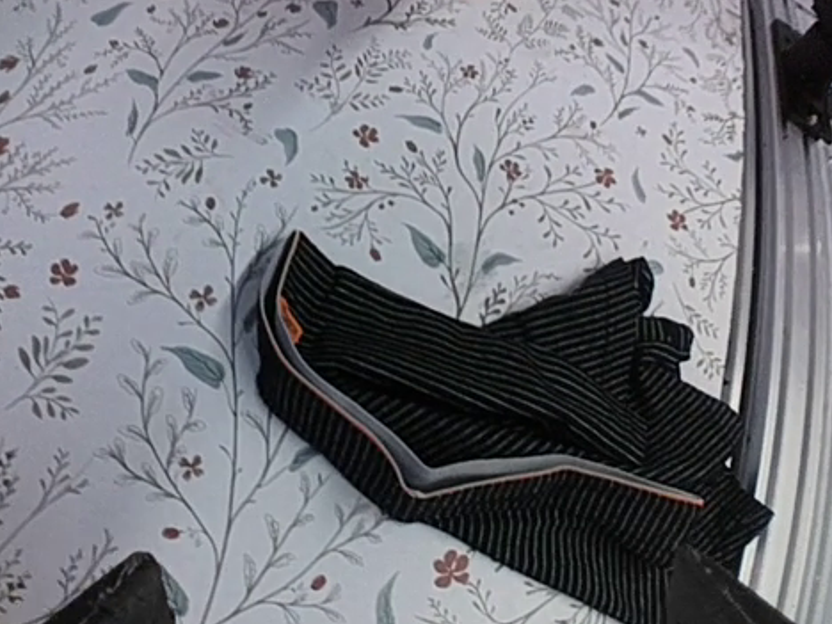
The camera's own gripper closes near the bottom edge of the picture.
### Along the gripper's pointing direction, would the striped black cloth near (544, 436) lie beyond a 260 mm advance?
No.

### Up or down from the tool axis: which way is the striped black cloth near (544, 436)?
Down.

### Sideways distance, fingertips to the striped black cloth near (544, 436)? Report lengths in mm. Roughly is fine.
Right by 64 mm.

